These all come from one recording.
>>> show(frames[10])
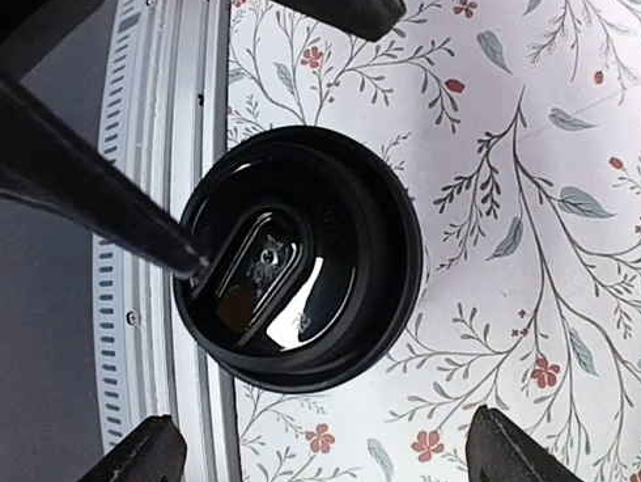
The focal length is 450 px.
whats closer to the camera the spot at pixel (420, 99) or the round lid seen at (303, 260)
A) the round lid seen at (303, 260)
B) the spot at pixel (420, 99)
A
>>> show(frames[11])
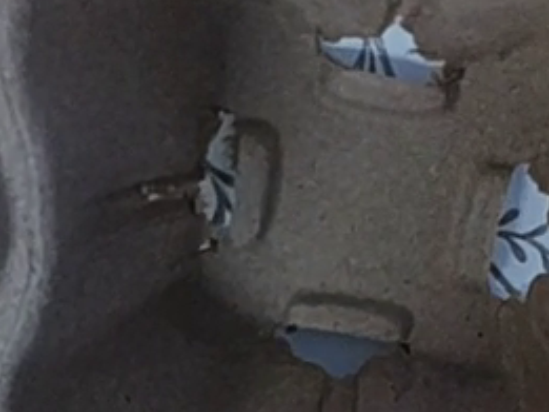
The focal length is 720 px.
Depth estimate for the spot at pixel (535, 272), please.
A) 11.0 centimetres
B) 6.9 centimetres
A
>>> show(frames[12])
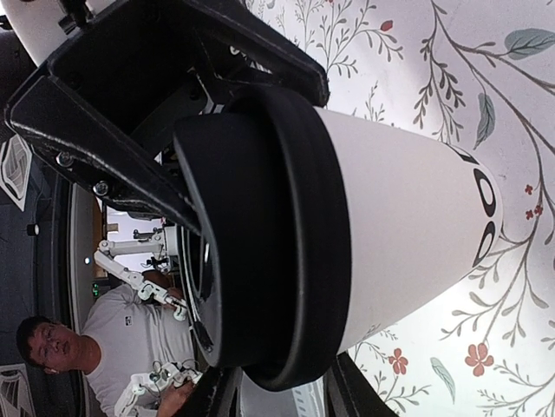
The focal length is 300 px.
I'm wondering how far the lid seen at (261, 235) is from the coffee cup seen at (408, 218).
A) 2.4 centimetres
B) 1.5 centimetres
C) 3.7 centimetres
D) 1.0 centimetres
C
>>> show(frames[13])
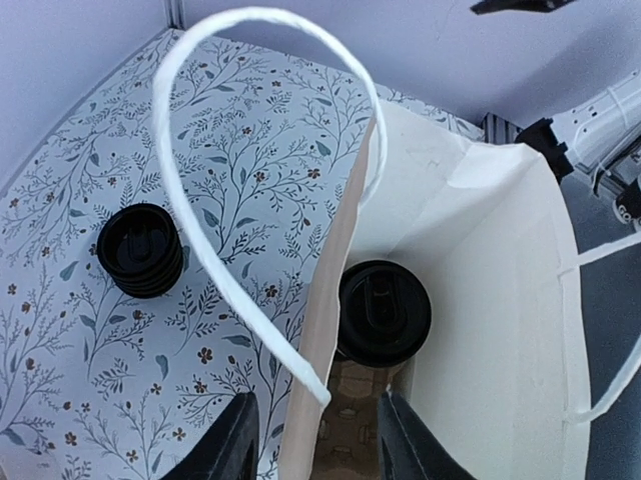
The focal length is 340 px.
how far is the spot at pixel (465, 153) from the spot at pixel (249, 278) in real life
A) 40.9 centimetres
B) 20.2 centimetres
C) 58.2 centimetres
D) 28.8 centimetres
D
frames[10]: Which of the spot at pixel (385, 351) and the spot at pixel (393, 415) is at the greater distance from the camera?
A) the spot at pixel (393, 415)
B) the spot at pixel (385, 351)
A
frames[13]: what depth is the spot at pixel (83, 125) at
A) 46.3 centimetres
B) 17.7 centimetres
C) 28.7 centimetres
A
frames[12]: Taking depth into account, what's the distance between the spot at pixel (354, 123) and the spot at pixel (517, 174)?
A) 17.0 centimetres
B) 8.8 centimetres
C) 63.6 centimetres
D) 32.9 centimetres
B
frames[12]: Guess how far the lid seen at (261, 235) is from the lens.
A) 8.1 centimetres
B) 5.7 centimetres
B
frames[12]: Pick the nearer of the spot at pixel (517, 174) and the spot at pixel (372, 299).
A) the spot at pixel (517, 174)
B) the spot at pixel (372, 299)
B
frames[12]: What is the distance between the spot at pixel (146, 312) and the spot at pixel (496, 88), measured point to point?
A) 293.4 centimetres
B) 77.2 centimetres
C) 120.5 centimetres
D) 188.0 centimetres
C
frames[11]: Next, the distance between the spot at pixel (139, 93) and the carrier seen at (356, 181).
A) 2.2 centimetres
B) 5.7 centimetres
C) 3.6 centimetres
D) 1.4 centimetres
C
